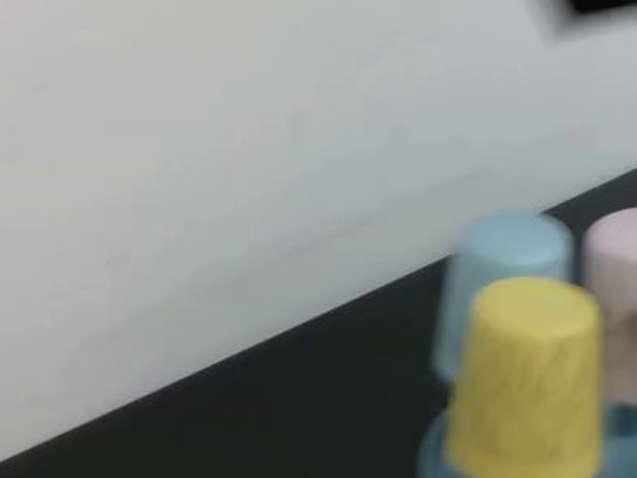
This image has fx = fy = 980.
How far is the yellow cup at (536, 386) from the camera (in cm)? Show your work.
Real size ≈ 7.5 cm
Endpoints: (456, 386), (600, 386)
Size in pixels = 600 − 456 = 144 px
Depth = focal length × real size ÷ size in pixels = 980 × 7.5 ÷ 144 = 51.0 cm
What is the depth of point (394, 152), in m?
0.749
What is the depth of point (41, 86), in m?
0.553
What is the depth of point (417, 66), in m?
0.729
